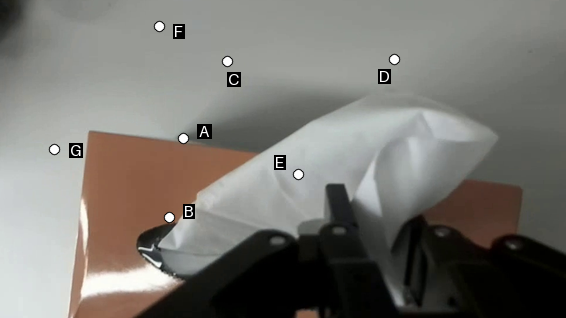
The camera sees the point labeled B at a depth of 235 mm.
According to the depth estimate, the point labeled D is 345 mm from the camera.
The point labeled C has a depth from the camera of 362 mm.
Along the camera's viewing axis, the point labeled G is 381 mm out.
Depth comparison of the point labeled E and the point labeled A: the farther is the point labeled A.
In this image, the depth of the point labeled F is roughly 370 mm.
